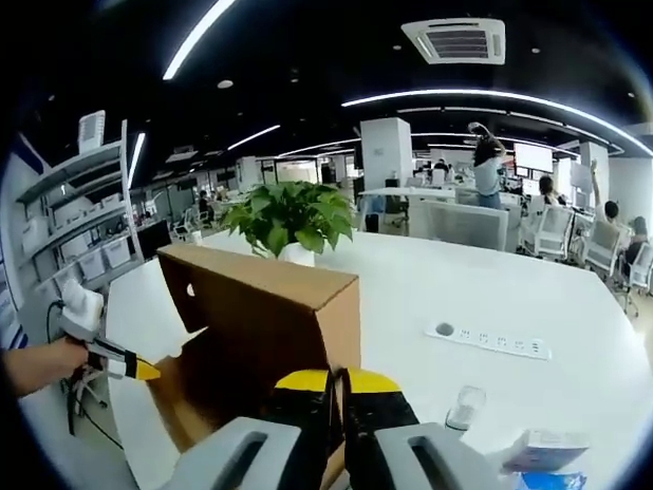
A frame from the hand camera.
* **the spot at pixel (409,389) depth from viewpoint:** 27.0 centimeters
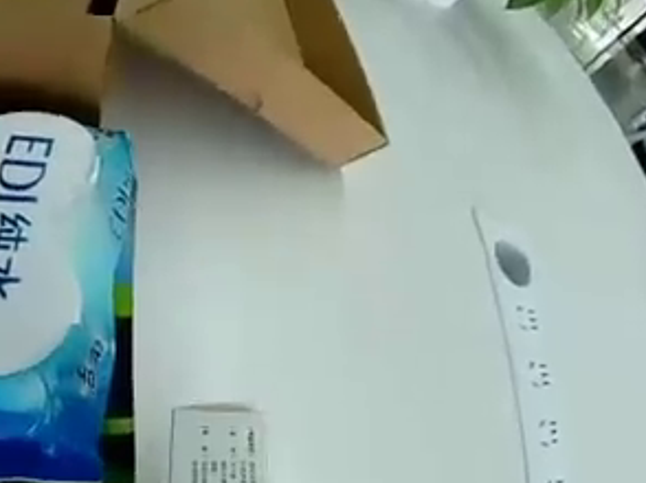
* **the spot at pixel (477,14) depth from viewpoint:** 68.4 centimeters
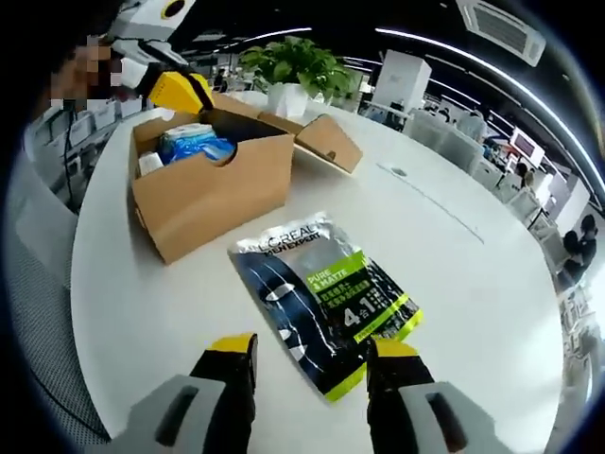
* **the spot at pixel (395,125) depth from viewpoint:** 349.4 centimeters
